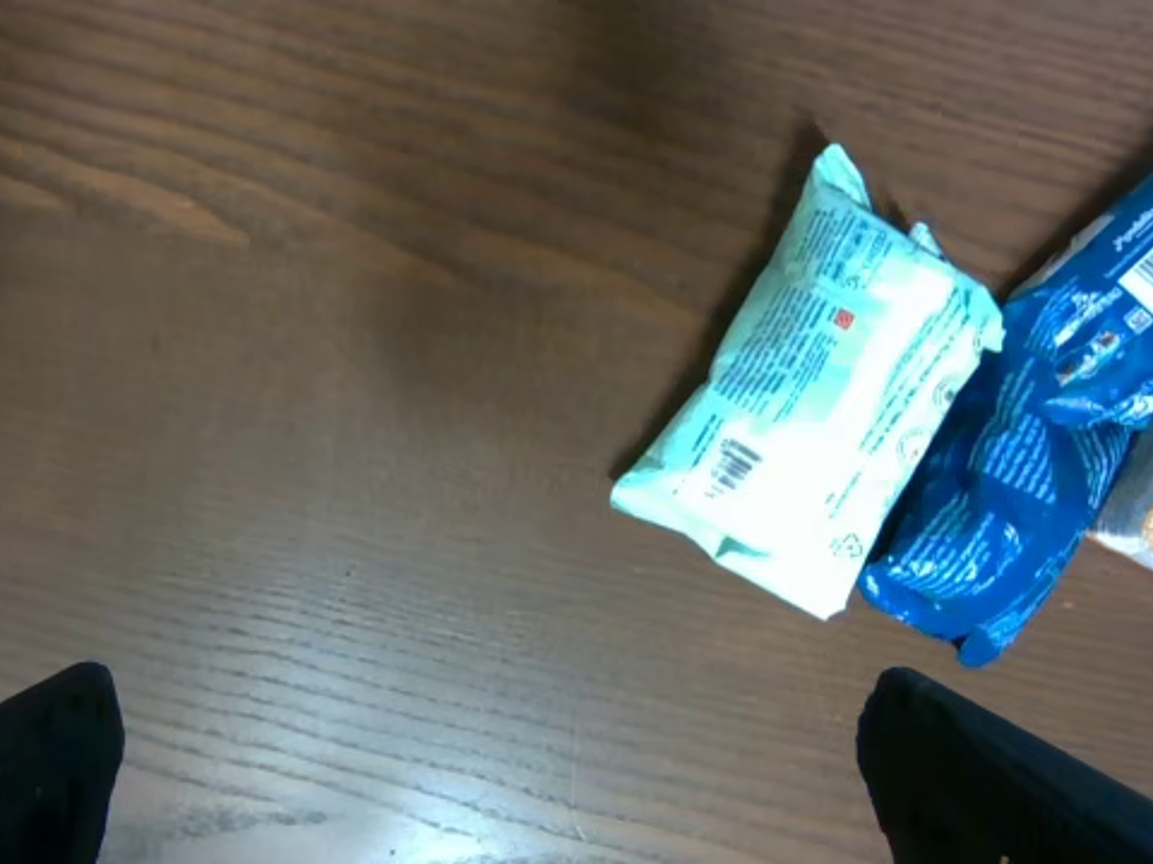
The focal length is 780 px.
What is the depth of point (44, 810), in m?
0.08
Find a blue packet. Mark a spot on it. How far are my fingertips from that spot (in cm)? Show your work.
Where the fingertips would meet: at (478, 710), depth ≈ 9.5 cm
Blue packet: at (1122, 310), depth ≈ 24.4 cm
Ahead = object depth − fingertip depth = 24.4 − 9.5 = 14.9 cm
Right of the fingertips ≈ 20.2 cm
Down from the fingertips ≈ -7.3 cm
Total distance = √(ahead² + right² + down²) = √(14.9² + 20.2² + (-7.3)²) = 26.1 cm
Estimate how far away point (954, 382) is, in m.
0.24
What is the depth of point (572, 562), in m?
0.26
